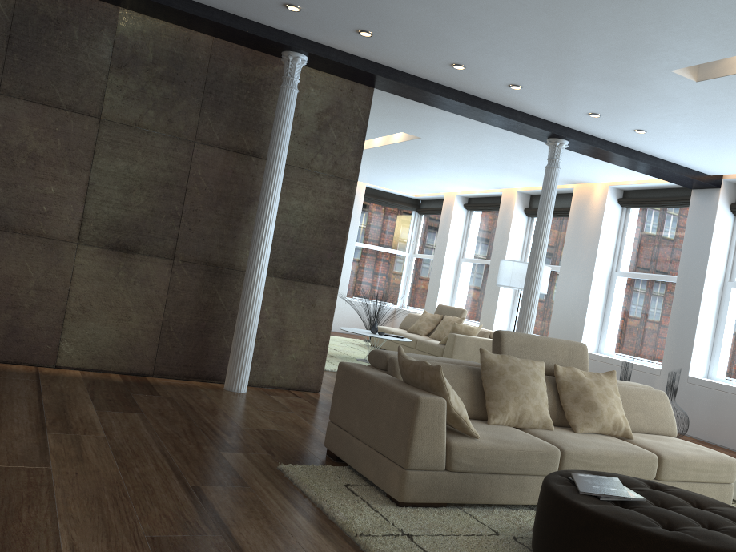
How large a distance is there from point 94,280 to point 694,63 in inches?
188

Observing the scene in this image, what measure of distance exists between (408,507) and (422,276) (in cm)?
1111

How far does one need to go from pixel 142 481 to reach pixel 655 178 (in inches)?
295

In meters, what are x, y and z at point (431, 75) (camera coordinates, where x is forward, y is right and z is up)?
(6.28, 0.56, 1.77)

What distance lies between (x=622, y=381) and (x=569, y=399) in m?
0.90

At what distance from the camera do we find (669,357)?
8489mm

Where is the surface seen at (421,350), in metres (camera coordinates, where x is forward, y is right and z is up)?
(10.71, 0.81, -1.12)

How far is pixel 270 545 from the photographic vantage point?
112 inches

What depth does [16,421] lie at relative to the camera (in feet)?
13.0

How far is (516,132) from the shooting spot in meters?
7.34

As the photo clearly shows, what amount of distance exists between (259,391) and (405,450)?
2.87m

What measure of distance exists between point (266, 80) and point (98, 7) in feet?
4.67

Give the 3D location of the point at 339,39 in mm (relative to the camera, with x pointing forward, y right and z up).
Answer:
(5768, -233, 1916)

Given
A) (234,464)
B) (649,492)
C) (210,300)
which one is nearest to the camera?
(649,492)

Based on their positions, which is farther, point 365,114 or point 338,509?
point 365,114

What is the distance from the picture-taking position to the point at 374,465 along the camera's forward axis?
3.80 meters

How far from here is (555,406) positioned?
464 cm

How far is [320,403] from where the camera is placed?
6135 millimetres

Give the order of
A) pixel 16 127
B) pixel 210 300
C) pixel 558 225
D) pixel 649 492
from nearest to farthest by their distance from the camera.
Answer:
1. pixel 649 492
2. pixel 16 127
3. pixel 210 300
4. pixel 558 225

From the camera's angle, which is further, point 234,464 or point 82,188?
point 82,188

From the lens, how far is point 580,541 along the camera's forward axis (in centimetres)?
285

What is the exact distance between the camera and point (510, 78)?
19.6 feet
